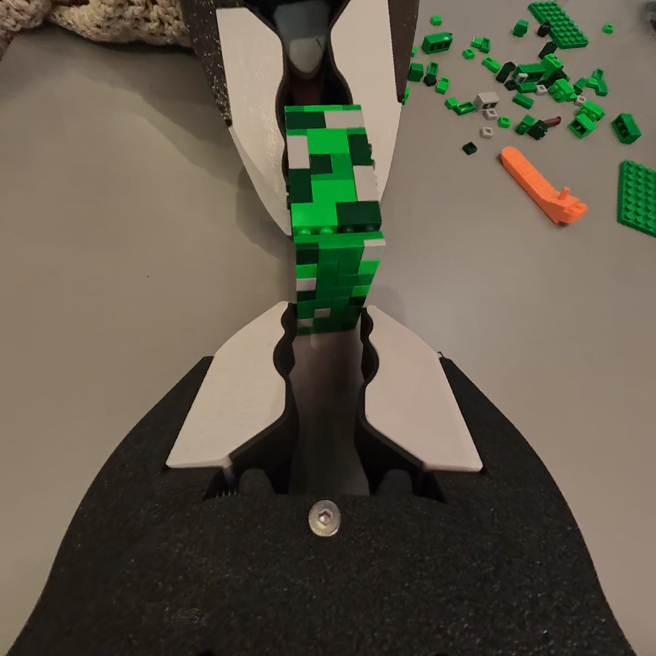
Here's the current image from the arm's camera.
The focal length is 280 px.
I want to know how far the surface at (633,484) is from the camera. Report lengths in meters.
0.146 meters

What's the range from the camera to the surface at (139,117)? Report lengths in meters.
0.182 meters

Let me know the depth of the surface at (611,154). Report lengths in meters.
0.227 meters

